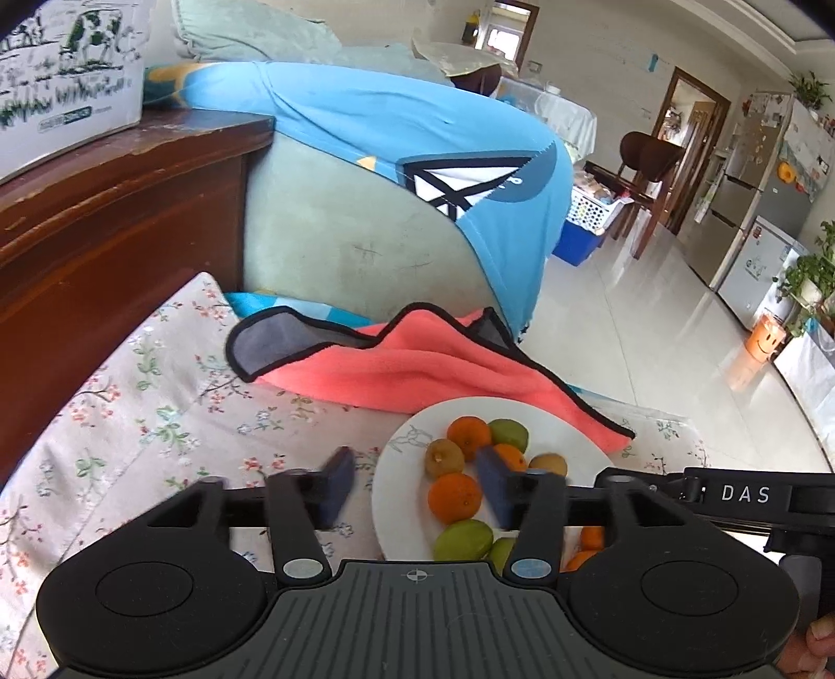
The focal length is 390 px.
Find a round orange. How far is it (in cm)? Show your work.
Position in the image: (470, 432)
Opposite edges: (458, 445), (485, 422)
Apparent size = sqrt((485 - 458)**2 + (445 - 422)**2) = 35 px
Physical size ~ 2.6 cm
Depth = focal length * physical size / apparent size = 390 * 2.6 / 35 = 29.0 cm
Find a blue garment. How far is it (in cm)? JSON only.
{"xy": [479, 159], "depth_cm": 29.6}
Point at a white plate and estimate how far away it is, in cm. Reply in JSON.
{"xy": [407, 529], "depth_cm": 21.9}
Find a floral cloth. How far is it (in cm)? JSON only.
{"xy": [163, 416], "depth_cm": 24.0}
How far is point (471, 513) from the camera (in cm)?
22.3
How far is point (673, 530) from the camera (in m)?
0.061
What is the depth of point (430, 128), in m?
0.289
